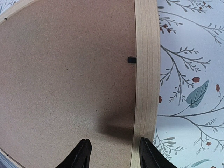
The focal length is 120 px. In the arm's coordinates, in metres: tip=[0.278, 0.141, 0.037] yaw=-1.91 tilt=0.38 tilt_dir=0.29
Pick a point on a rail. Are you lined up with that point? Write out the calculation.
Rail: at (145, 70)
Where the gripper would land: (117, 136)
Gap right in the picture ~ 0.024 m
Gap up in the picture ~ 0.061 m
Picture right, in the arm's axes = (cos(yaw), sin(yaw)) = (cos(-1.91), sin(-1.91)) = (-0.333, -0.943)
Picture up, in the arm's axes = (-sin(yaw), cos(yaw)) = (0.943, -0.333)
Move = gap right * picture right + gap up * picture up = 0.024 * (-0.333, -0.943) + 0.061 * (0.943, -0.333) = (0.050, -0.043) m
New position = tip + move = (0.278, 0.141) + (0.050, -0.043) = (0.328, 0.098) m
Distance to move = sqrt(0.050**2 + (-0.043)**2) = 0.066 m
Lined up (within 0.02 m)? 0.066 >= 0.02, so no
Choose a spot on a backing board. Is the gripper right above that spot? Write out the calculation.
Backing board: at (70, 70)
Where the gripper would land: (117, 136)
Gap right in the picture ~ -0.043 m
Gap up in the picture ~ 0.063 m
Picture right, in the arm's axes = (cos(yaw), sin(yaw)) = (cos(-1.91), sin(-1.91)) = (-0.333, -0.943)
Picture up, in the arm's axes = (-sin(yaw), cos(yaw)) = (0.943, -0.333)
Move = gap right * picture right + gap up * picture up = -0.043 * (-0.333, -0.943) + 0.063 * (0.943, -0.333) = (0.074, 0.020) m
New position = tip + move = (0.278, 0.141) + (0.074, 0.020) = (0.352, 0.161) m
Distance to move = sqrt(0.074**2 + 0.020**2) = 0.077 m
Lined up (within 0.02 m)? 0.077 >= 0.02, so no
